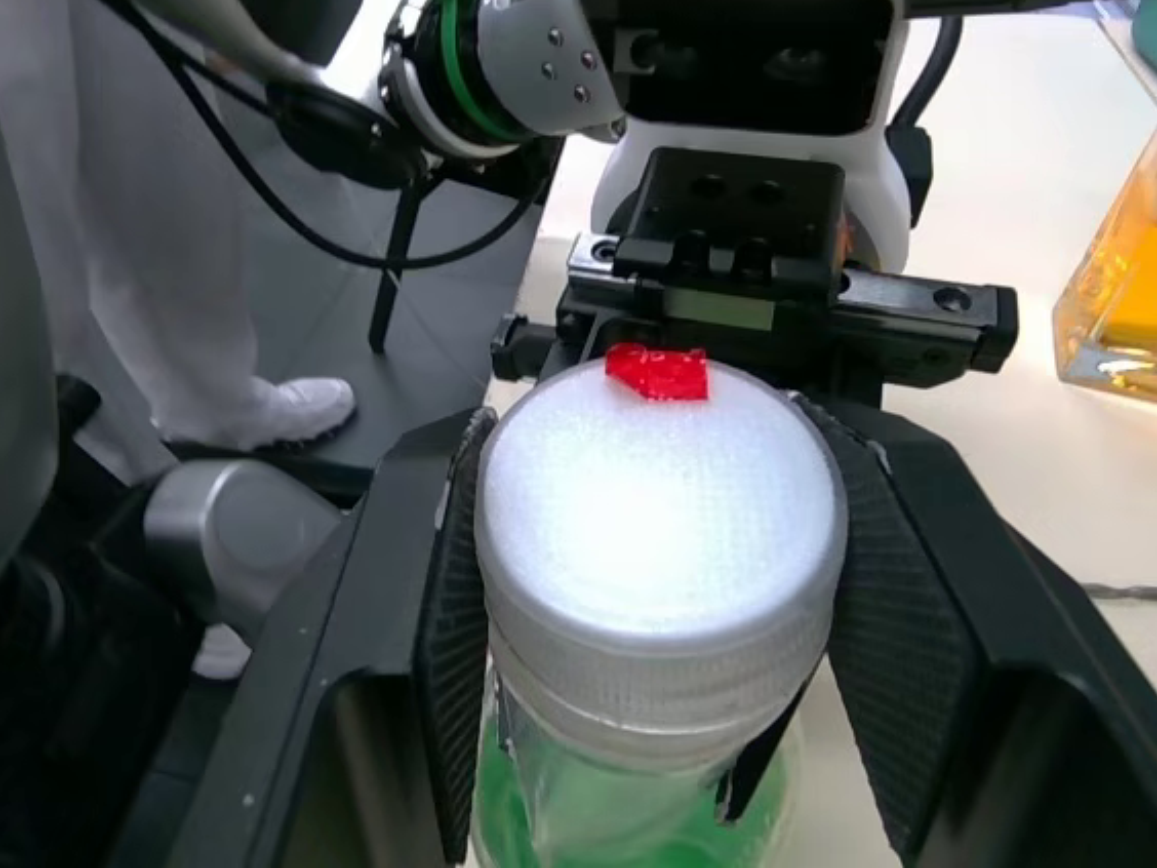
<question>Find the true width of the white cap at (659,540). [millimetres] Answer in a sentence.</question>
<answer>To fit around the white cap at (659,540), the fingers should spread 34 mm.</answer>
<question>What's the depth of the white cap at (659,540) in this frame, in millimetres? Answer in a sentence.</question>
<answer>The camera's distance to the white cap at (659,540) comes out to 75 mm.</answer>
